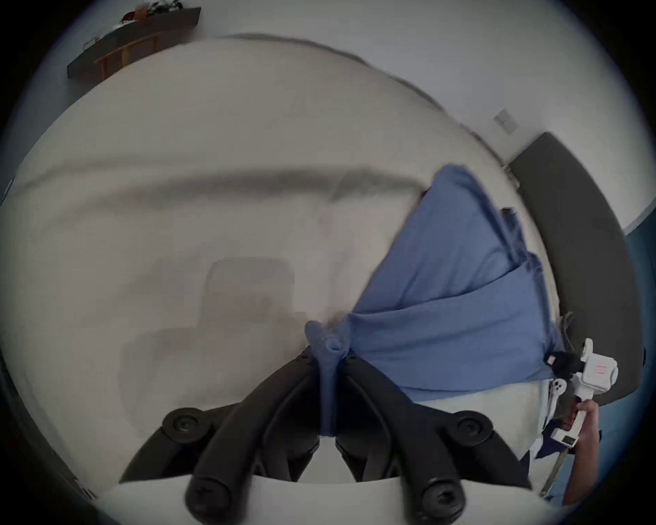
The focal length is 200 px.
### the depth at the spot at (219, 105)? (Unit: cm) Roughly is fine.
The depth is 18 cm.

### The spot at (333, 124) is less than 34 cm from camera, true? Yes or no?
yes

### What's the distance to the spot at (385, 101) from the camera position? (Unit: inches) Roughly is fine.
About 15 in from the camera.

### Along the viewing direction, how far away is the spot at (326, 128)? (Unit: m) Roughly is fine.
About 0.22 m from the camera.

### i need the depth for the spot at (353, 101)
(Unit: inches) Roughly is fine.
Roughly 12 in from the viewpoint.

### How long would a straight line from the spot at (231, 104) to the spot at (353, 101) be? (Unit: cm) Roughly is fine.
The distance is about 23 cm.

